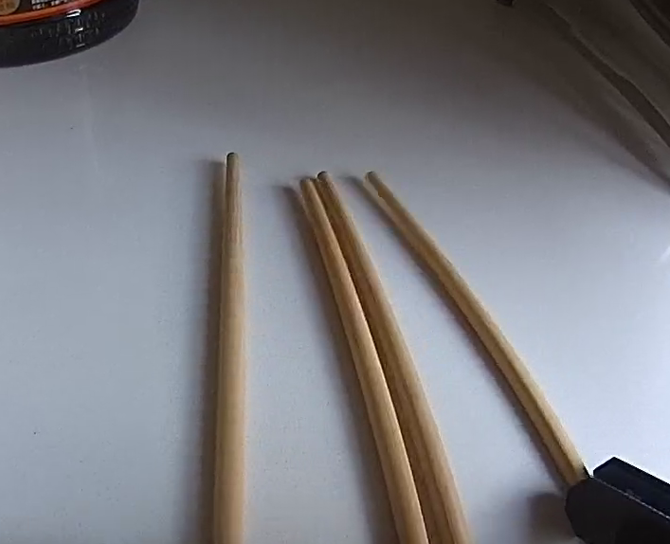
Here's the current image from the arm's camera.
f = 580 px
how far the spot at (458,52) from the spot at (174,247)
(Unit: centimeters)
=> approximately 21.8cm
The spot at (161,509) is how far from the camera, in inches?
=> approximately 4.8in
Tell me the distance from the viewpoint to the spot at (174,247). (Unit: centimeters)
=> approximately 17.2cm
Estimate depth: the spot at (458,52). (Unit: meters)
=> approximately 0.310m
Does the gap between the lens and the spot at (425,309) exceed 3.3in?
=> yes
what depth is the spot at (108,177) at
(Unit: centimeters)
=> approximately 18.7cm
